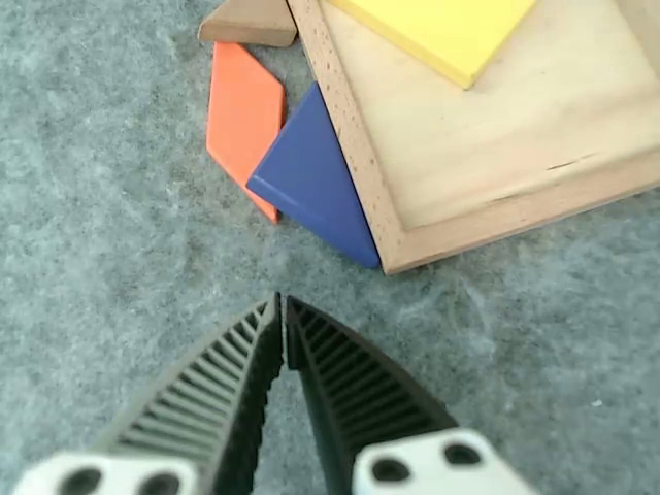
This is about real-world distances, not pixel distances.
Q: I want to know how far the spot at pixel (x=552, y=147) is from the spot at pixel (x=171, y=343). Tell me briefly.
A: Around 12.5 centimetres, point to point.
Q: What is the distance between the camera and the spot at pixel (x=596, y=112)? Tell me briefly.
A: That's 13.9 centimetres.
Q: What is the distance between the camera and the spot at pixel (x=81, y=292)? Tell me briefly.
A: Maybe 14.1 centimetres.
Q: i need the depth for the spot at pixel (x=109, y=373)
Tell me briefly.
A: Depth: 13.7 centimetres.
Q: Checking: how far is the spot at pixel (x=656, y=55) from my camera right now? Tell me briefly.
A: I'd say 13.8 centimetres.
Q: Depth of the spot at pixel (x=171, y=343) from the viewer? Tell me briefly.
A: It's about 13.7 centimetres away.
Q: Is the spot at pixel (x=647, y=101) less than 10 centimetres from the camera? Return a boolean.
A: False
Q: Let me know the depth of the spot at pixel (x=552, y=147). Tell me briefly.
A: Estimated at 13.8 centimetres.
